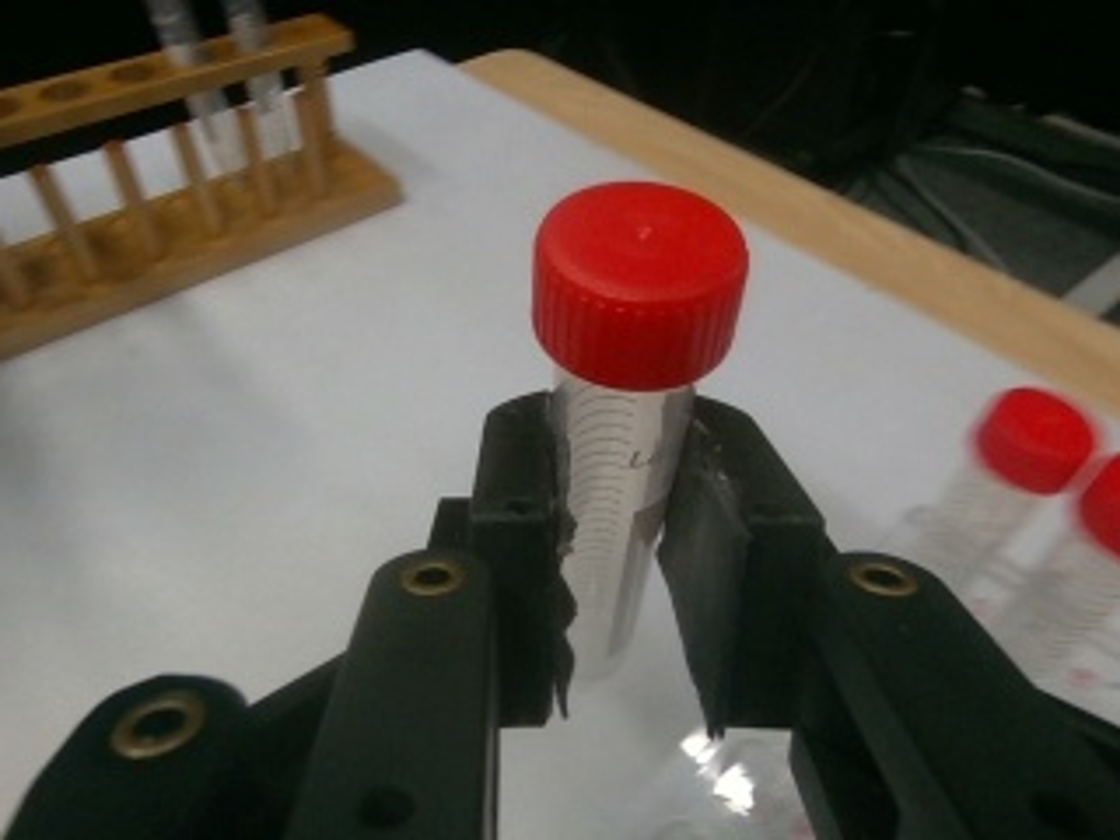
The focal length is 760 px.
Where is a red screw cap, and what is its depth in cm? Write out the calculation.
Pixel: (638, 246)
Opposite edges: (631, 390), (647, 184)
Span in the image = √((647 − 631)² + (390 − 184)²) = 207 px
True span ≈ 1.8 cm
Distance = focal length × true span / span in the image = 760 × 1.8 / 207 = 6.6 cm
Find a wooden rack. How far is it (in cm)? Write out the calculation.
Pixel: (40, 288)
Opposite edges: (70, 75), (128, 310)
Span in the image = √((128 − 70)² + (310 − 75)²) = 242 px
True span ≈ 10.8 cm
Distance = focal length × true span / span in the image = 760 × 10.8 / 242 = 33.9 cm
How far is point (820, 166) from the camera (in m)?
1.571
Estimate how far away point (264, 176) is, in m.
0.380
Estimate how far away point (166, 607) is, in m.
0.258
